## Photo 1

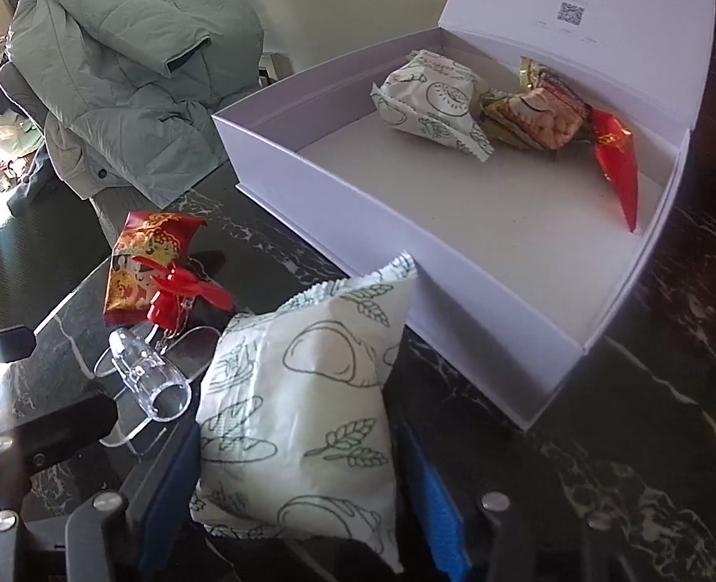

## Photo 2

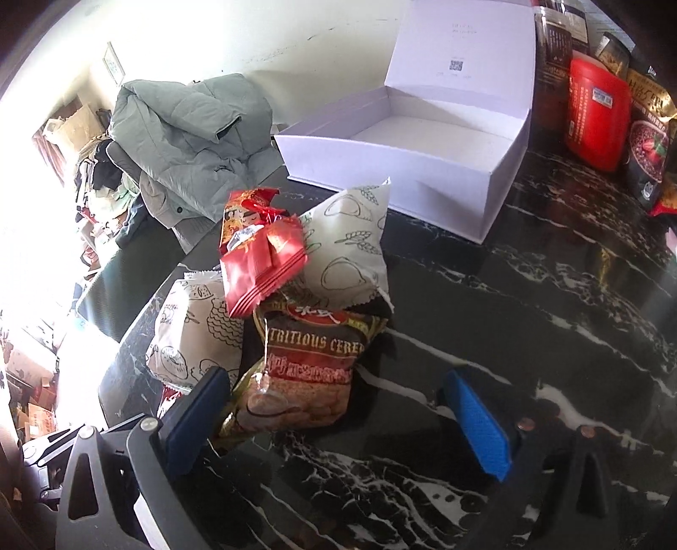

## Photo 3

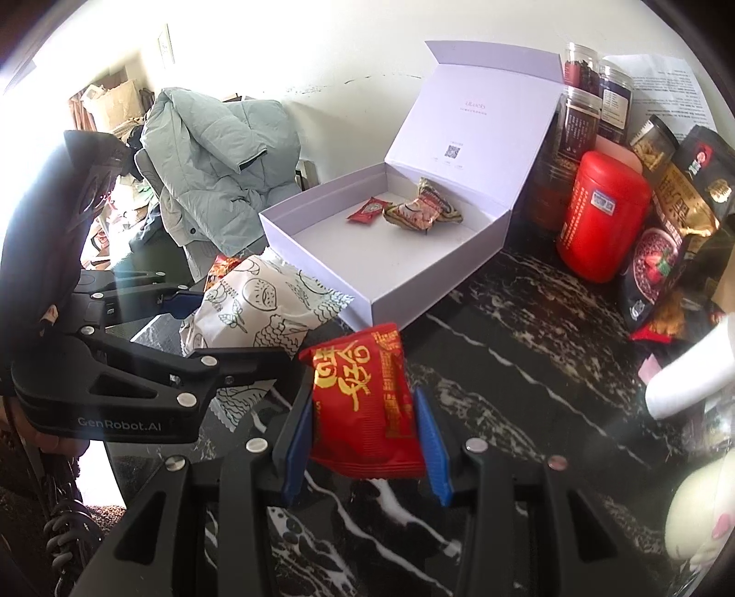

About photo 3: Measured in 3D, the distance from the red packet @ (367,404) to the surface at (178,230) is 838 millimeters.
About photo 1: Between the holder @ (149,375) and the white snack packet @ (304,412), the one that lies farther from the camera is the holder.
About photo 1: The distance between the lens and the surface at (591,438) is 126 millimeters.
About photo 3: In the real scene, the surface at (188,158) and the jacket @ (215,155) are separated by 87 millimeters, point to point.
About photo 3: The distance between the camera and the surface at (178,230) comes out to 669 millimeters.
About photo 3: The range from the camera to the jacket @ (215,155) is 630 millimeters.
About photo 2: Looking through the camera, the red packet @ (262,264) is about 109 millimeters away.
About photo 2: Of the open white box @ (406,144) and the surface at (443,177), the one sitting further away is the open white box @ (406,144).
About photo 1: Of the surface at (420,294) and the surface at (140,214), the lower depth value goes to the surface at (420,294).
